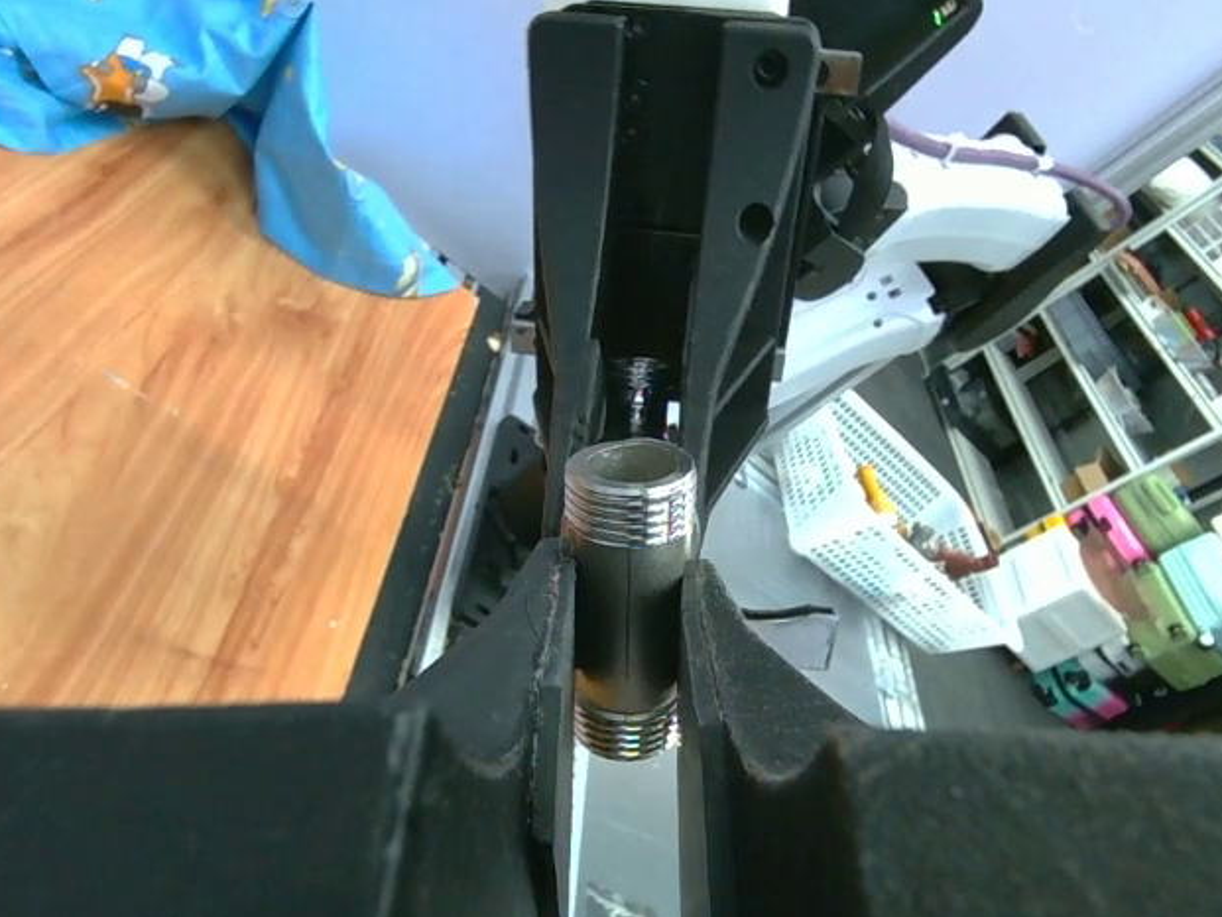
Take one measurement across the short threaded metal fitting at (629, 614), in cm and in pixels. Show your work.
Physical size: about 5.1 cm
Endpoints: (629, 439), (629, 760)
Apparent size = 760 - 439 = 321 px
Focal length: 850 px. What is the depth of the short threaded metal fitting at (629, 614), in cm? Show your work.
Distance = focal length * physical size / apparent size = 850 * 5.1 / 321 = 13.5 cm
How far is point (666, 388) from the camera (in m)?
0.196
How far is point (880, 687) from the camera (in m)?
0.894
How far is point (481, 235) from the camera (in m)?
0.807
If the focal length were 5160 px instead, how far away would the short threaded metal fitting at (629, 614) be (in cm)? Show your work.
Distance = focal length * physical size / apparent size = 5160 * 5.1 / 321 = 82.0 cm
